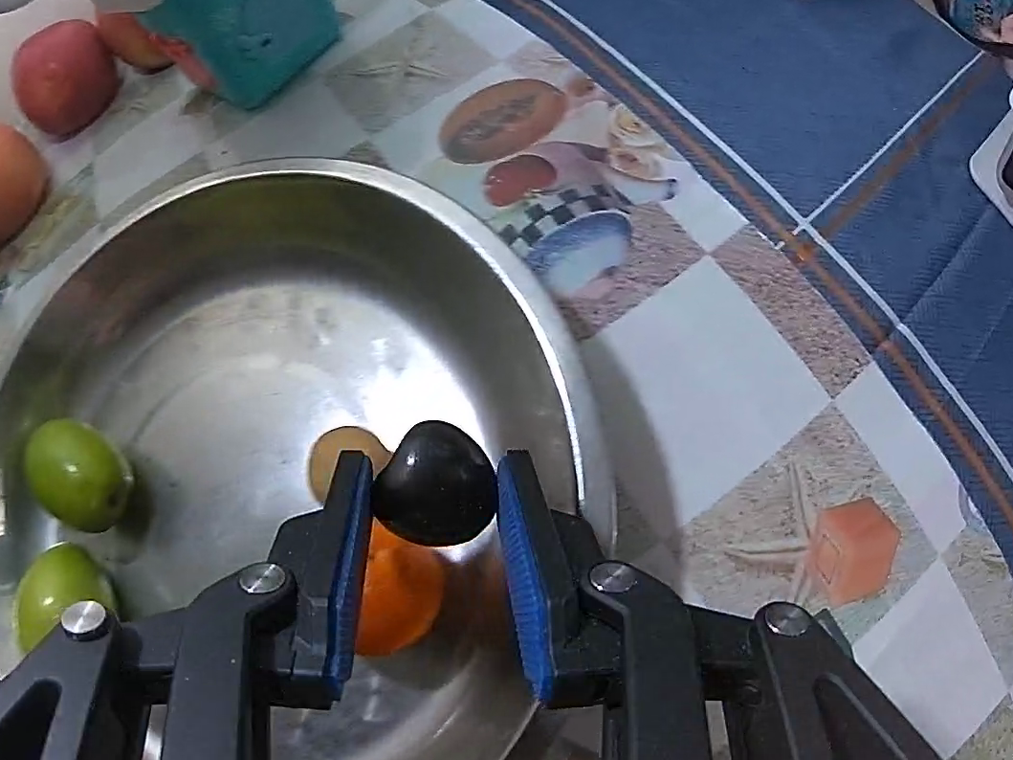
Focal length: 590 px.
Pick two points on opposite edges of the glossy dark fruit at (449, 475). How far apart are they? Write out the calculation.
Real size: about 2.6 cm
Endpoints: (407, 539), (473, 440)
Size in pixels = sqrt((473 - 407)^2 + (539 - 440)^2) = 119 px
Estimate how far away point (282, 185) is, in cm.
19.5
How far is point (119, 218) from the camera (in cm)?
26.0
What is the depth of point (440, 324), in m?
0.180
